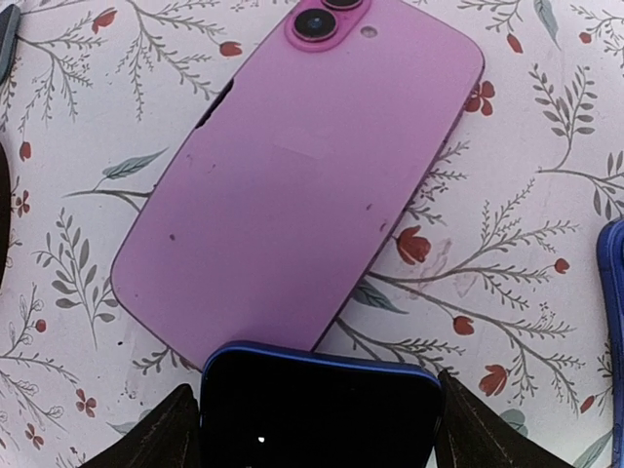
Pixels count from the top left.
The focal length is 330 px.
Operator: Range to the blue-edged phone at (317, 414)? Tell me briefly.
Robot: I'd estimate 8.1cm.
Operator: Range to the purple phone at (292, 165)? Tell me briefly.
Robot: I'd estimate 9.7cm.
Operator: Range to the surface at (417, 268)? Tell me briefly.
Robot: I'd estimate 9.9cm.
Operator: Range to the surface at (463, 100)? Tell me briefly.
Robot: I'd estimate 9.6cm.
